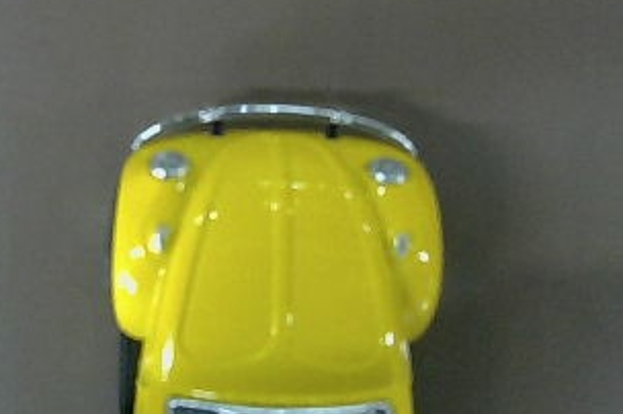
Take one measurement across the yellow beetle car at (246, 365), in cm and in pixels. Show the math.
Physical size ≈ 3.7 cm
Edges: (136, 365), (408, 365)
Size in the image = 408 - 136 = 272 px
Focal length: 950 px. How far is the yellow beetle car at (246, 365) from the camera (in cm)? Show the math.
Depth = focal length × physical size / size in the image = 950 × 3.7 / 272 = 12.9 cm
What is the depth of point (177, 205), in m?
0.136
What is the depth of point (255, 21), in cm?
15.3
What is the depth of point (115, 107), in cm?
15.4
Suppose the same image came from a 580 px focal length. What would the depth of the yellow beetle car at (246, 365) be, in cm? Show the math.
Depth = focal length × physical size / size in the image = 580 × 3.7 / 272 = 7.9 cm
